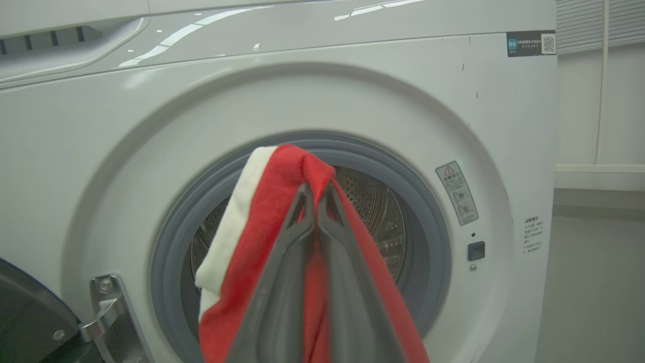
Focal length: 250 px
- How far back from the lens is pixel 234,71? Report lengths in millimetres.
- Depth: 212 mm.
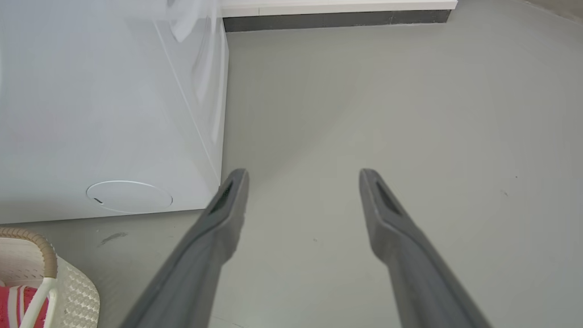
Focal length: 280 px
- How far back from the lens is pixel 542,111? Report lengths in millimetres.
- Depth: 633 mm.
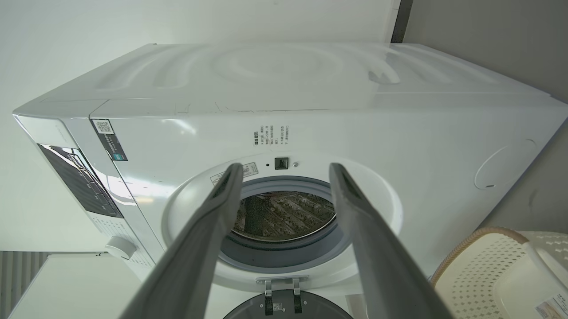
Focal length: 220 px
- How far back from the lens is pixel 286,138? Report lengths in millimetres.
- Depth: 302 mm.
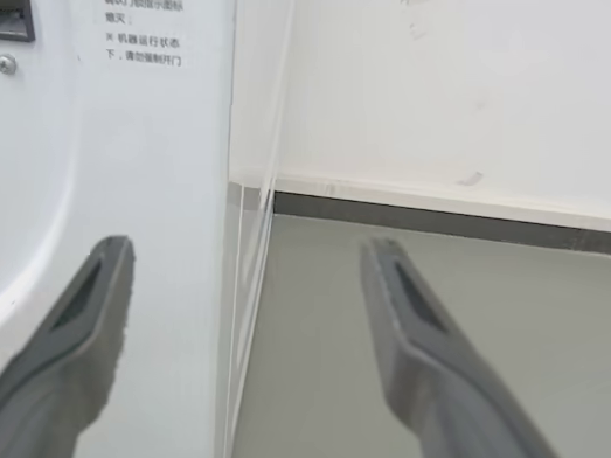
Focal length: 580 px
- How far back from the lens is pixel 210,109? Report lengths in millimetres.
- Depth: 230 mm.
